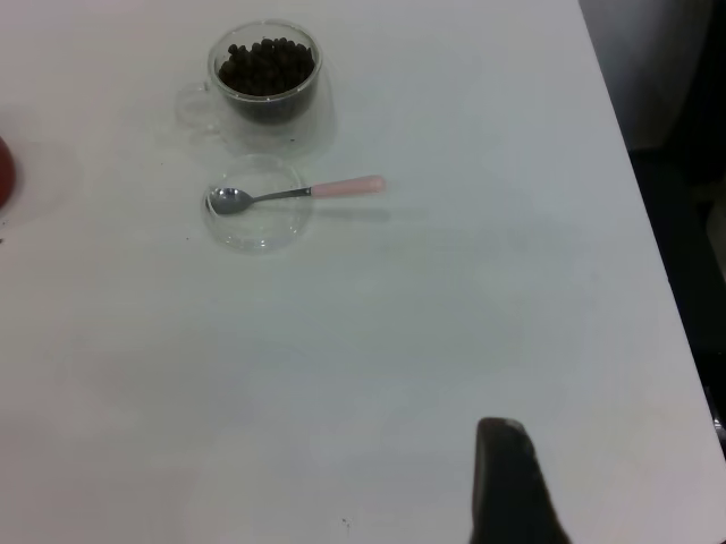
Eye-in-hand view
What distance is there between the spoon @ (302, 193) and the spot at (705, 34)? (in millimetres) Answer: 717
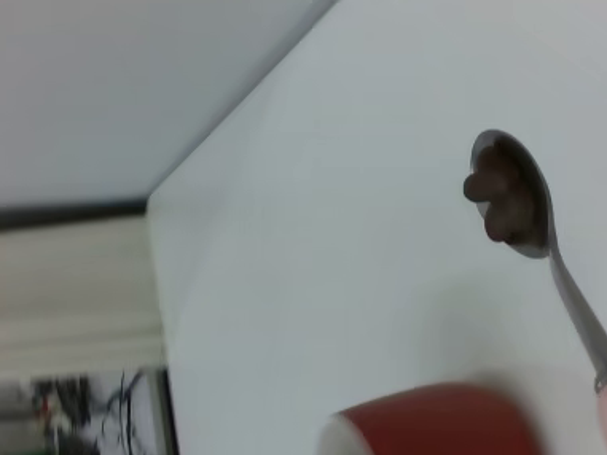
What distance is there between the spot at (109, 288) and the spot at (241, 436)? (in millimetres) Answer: 288
